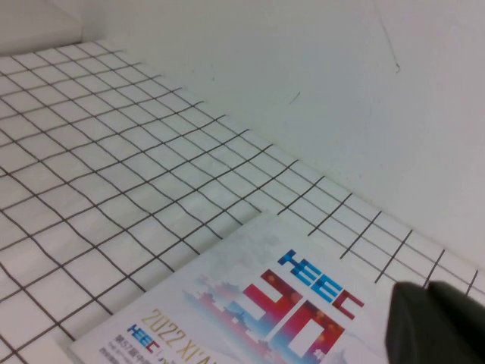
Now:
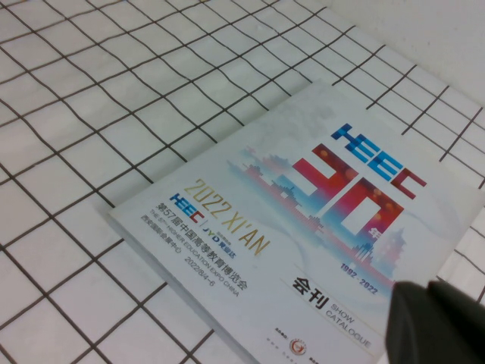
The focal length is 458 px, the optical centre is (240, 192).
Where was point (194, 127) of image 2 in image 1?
[153, 257]
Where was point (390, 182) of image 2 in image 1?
[331, 303]
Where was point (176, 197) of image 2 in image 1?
[134, 328]
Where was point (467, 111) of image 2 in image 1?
[398, 233]
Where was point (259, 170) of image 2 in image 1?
[212, 297]
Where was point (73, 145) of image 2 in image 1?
[38, 280]
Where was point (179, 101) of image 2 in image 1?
[139, 234]
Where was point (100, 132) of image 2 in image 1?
[64, 266]
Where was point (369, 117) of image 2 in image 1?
[311, 243]
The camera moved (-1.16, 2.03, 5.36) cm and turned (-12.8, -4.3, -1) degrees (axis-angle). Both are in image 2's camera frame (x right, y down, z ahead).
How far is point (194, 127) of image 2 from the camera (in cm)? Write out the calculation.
Same point in image 1: (153, 257)
Lens distortion: small
With the camera's turn undone = (153, 257) rotated by (12.8, 4.3, 1) degrees = (189, 153)
Parallax in y = 153 - 127 = 26 px
Pixels from centre = 153 - 192 = -39 px
Depth = (focal length · move down - pixels from centre · move ahead) / parallax = (458 · 2.03 - (-39) · 5.36) / 26 = (929.74 - (-209.04)) / 26 = 1138.78 / 26 = 43.8 cm
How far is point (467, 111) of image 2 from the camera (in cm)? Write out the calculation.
Same point in image 1: (398, 233)
Lens distortion: small
With the camera's turn undone = (398, 233) rotated by (12.8, 4.3, 1) degrees = (439, 133)
Parallax in x = 439 - 467 = -28 px
Pixels from centre = 439 - 240 = 199 px
Depth = (focal length · move right - pixels from centre · move ahead) / parallax = (458 · (-1.16) - 199 · 5.36) / (-28) = (-531.28 - 1066.64) / (-28) = -1597.92 / (-28) = 57.1 cm
